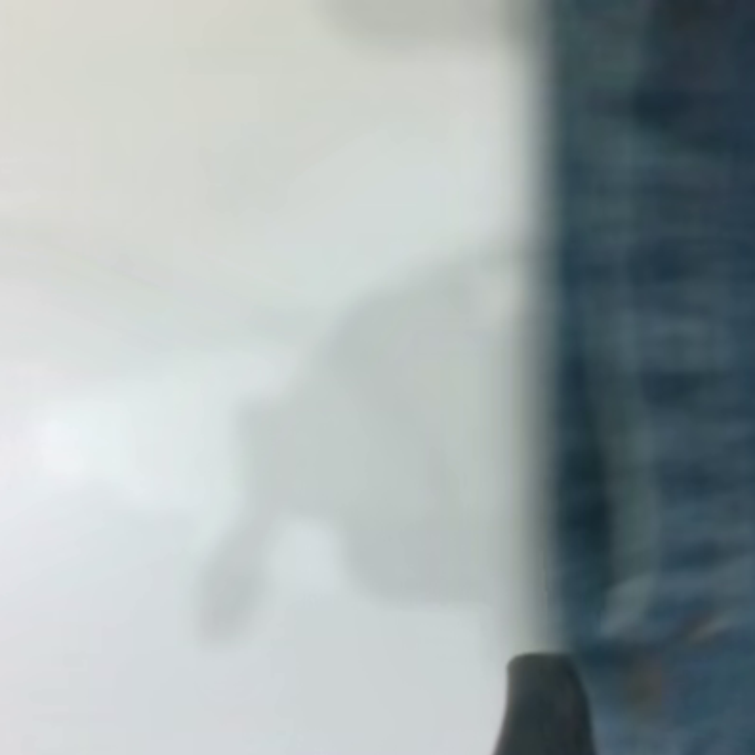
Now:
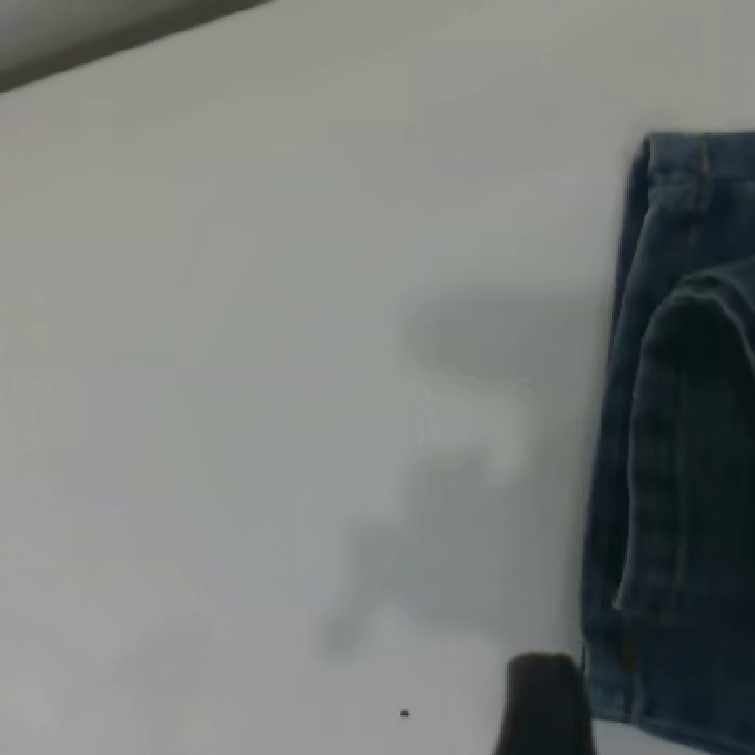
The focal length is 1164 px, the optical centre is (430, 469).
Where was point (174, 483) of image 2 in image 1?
out of view
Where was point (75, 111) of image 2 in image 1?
out of view
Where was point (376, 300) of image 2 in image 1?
out of view
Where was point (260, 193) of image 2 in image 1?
out of view
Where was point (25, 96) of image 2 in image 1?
out of view
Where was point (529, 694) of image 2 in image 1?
on the gripper
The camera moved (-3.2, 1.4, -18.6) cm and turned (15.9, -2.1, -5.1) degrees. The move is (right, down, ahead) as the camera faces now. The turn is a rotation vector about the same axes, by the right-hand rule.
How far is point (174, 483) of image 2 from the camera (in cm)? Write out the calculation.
In image 1: out of view, so can't triangulate
Estimated depth ≈ 38.5 cm
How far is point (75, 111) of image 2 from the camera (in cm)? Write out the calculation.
In image 1: out of view, so can't triangulate
Estimated depth ≈ 40.2 cm
